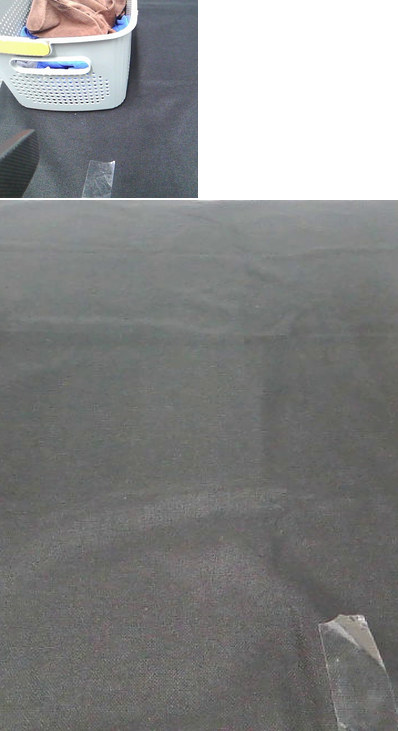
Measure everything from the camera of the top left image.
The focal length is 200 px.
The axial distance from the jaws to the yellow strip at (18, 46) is 18.2 centimeters.
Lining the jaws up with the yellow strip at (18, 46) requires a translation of 13.3 centimeters to the left and 2.9 centimeters up.
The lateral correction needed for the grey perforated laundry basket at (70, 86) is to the left.
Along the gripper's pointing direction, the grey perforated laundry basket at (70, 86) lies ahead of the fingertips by 23.5 centimeters.
